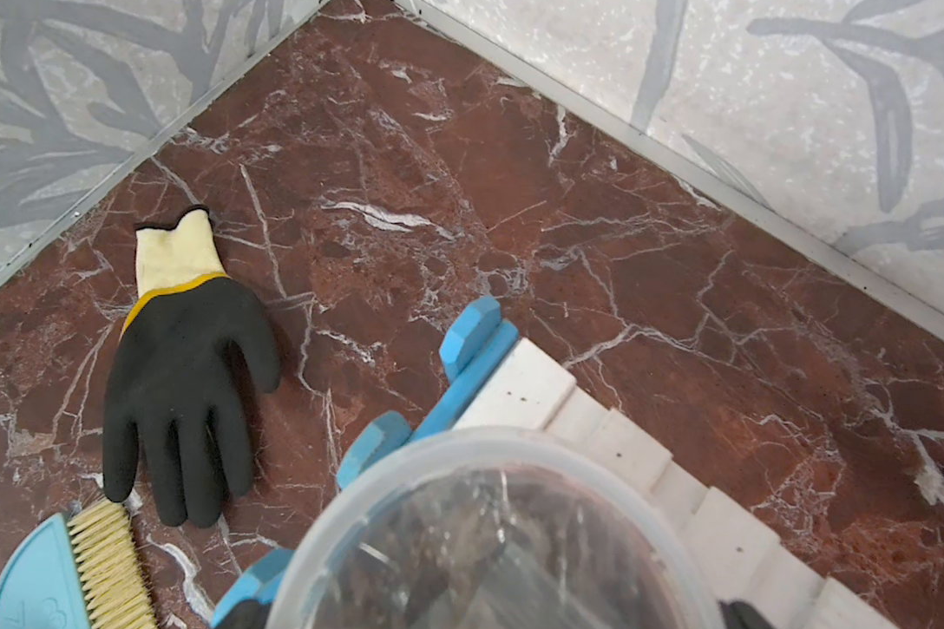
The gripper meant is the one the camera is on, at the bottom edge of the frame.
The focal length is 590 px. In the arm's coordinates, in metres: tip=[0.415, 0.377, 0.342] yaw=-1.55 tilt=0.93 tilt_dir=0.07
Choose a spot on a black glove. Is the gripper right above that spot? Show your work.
Black glove: pixel (169, 400)
Where the gripper would land: (493, 624)
Error right in the picture ≈ -0.251 m
Error up in the picture ≈ 0.125 m
Picture right, in the arm's axes = (cos(yaw), sin(yaw)) = (cos(-1.55), sin(-1.55)) = (0.021, -1.000)
Picture up, in the arm's axes = (-sin(yaw), cos(yaw)) = (1.000, 0.021)
Move = error right * picture right + error up * picture up = -0.251 * (0.021, -1.000) + 0.125 * (1.000, 0.021) = (0.120, 0.254) m
Target = tip + move = (0.415, 0.377) + (0.120, 0.254) = (0.535, 0.631) m
Distance to move = sqrt(0.120^2 + 0.254^2) = 0.281 m
Lined up (within 0.02 m)? 0.281 >= 0.02, so no
